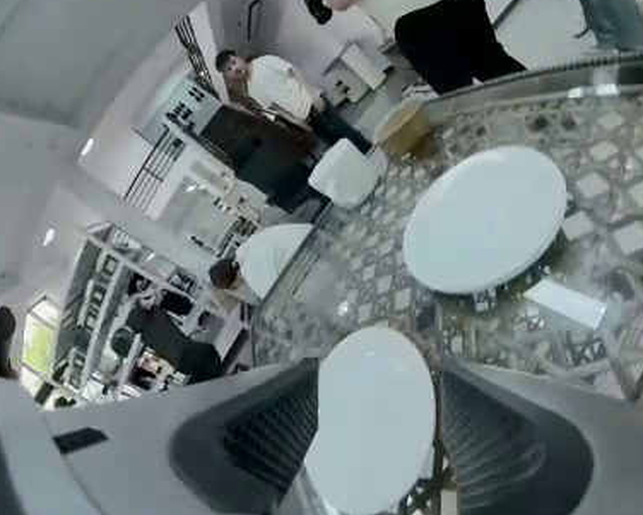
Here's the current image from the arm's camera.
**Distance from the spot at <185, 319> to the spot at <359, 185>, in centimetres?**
Straight line: 269.6 centimetres.

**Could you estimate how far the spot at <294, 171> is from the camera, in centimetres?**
About 247.4 centimetres from the camera.

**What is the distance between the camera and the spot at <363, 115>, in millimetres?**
Maybe 2878 millimetres.

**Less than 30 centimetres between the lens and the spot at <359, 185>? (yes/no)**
no

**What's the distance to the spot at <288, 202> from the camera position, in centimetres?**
The camera is 222.9 centimetres from the spot at <288, 202>.

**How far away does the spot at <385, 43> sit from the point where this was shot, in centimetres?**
Approximately 242.6 centimetres.

